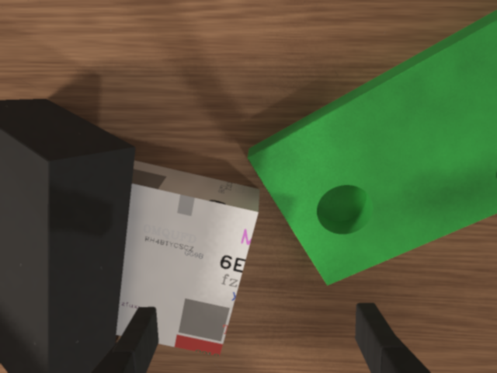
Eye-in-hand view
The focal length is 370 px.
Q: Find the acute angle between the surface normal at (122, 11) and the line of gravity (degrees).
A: 0
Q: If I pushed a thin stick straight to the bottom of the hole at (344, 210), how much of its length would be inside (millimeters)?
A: 17
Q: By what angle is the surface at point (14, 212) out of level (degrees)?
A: 32
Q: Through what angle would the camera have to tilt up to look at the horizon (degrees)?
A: 66
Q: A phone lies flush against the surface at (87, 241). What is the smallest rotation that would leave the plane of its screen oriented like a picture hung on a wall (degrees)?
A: 32
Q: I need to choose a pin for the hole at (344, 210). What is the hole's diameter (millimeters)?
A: 34
